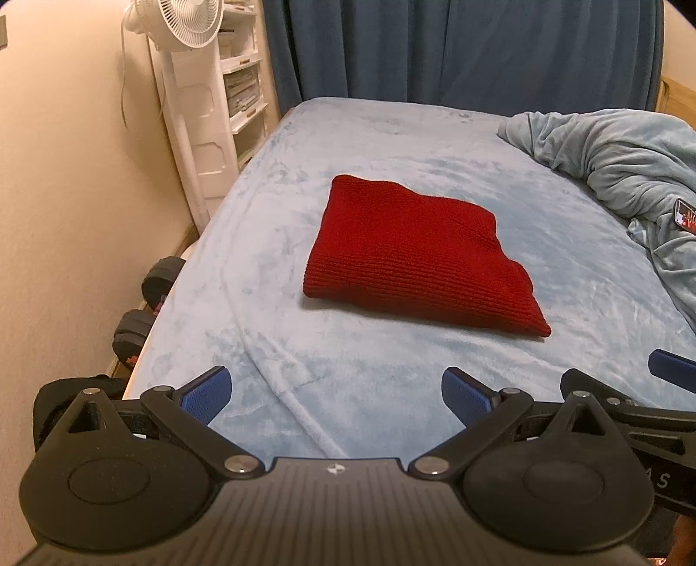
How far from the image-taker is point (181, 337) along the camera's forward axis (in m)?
0.399

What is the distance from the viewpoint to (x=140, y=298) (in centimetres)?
95.5

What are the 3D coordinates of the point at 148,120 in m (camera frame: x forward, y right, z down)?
(0.862, -0.657, -0.591)

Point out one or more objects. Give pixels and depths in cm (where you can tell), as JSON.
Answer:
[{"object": "light blue bed", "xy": [392, 144], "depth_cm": 90.8}, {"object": "crumpled blue-grey blanket", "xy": [609, 166]}, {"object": "red knitted garment", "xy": [418, 257], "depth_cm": 42.6}]

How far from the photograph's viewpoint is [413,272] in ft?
1.344

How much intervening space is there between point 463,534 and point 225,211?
679 millimetres

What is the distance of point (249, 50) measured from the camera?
112.1 centimetres

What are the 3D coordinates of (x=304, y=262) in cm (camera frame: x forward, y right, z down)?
(50.4, -5.3, -4.6)

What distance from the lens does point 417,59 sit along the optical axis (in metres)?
1.165

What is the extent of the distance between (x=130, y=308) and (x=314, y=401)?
0.863 m

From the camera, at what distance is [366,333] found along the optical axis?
1.328 feet

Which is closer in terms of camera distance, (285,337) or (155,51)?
(285,337)

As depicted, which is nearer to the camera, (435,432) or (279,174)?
(435,432)

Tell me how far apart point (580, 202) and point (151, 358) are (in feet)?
3.394

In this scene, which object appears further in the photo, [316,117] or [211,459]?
[316,117]

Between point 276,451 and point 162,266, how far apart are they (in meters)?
0.839

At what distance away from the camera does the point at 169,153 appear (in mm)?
1041

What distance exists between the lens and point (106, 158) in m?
0.708
